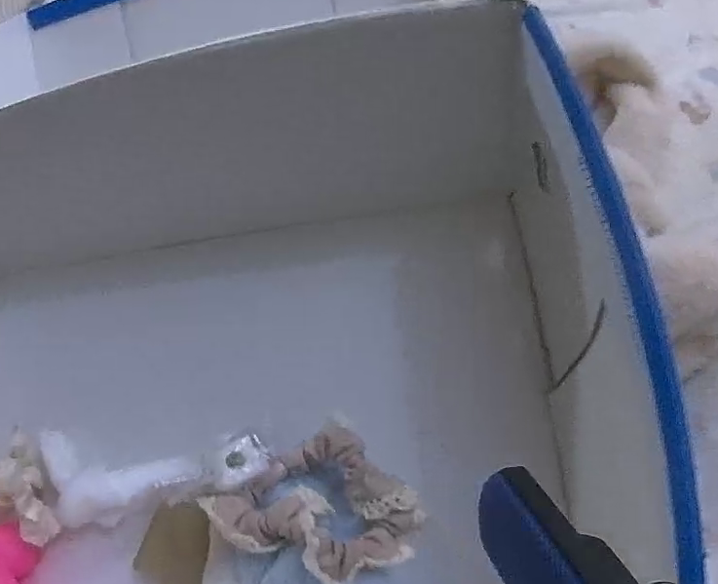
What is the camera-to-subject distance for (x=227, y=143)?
0.866 ft

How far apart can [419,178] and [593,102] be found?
168 mm

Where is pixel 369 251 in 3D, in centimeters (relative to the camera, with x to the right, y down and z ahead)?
(0.6, -2.1, 30.4)

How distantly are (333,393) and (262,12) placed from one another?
0.297 meters

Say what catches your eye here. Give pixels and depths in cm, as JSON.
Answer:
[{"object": "white box", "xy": [242, 135], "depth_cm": 26.0}, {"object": "cream frilly scrunchie", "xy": [22, 481], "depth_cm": 23.1}, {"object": "cream plush toy", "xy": [680, 252], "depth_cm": 24.3}]

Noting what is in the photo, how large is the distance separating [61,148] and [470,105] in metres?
0.189

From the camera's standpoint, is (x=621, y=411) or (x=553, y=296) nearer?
(x=621, y=411)

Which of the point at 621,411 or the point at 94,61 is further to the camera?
the point at 94,61

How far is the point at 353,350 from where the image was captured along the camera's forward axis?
0.279 metres

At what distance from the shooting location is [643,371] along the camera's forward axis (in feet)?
0.480

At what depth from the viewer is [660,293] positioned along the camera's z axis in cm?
23.8

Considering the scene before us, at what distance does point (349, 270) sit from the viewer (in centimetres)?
30.0

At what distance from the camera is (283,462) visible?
213 millimetres

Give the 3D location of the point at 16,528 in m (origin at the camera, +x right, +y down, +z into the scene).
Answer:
(-0.159, 0.115, 0.236)

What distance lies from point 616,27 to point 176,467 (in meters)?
0.515

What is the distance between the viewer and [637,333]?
0.147 metres

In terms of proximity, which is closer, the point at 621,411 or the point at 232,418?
the point at 621,411

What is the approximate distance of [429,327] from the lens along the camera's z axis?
0.279 metres
